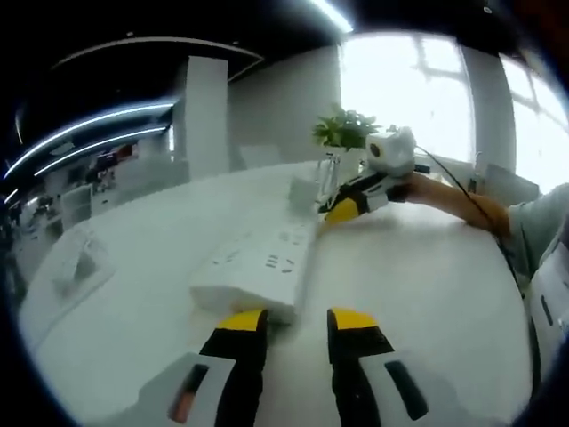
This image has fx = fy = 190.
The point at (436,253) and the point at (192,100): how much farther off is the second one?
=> 1.593 m
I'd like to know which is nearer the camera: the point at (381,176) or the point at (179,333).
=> The point at (179,333)
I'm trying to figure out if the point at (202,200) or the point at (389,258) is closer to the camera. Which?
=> The point at (389,258)
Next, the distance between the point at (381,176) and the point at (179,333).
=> 0.356 m
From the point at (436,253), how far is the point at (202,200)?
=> 0.580 m
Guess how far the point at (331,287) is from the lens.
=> 0.180 m
